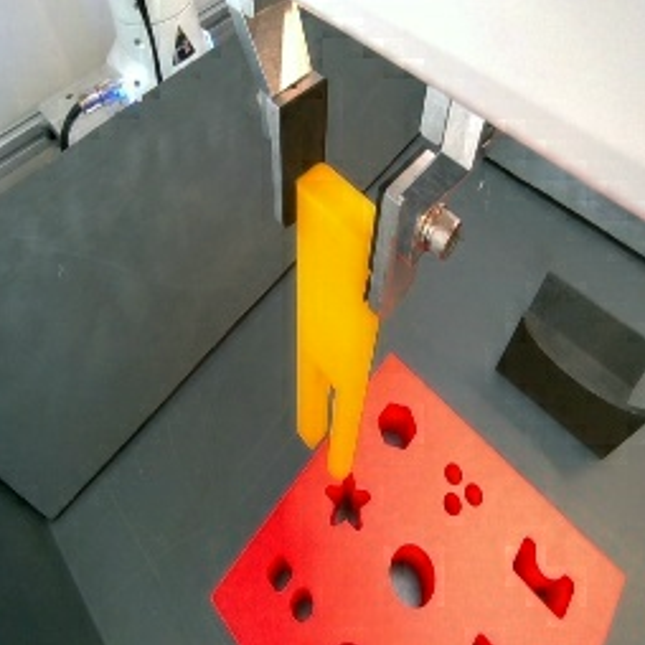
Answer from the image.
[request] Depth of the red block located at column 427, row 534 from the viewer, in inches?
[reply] Depth: 12.7 inches.
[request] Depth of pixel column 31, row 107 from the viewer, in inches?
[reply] Depth: 28.0 inches.
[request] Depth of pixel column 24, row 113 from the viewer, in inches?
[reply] Depth: 27.8 inches.
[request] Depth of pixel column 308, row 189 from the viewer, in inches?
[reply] Depth: 6.0 inches.
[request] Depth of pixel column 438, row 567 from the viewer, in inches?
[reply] Depth: 12.3 inches.
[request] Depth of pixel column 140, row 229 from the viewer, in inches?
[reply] Depth: 15.7 inches.
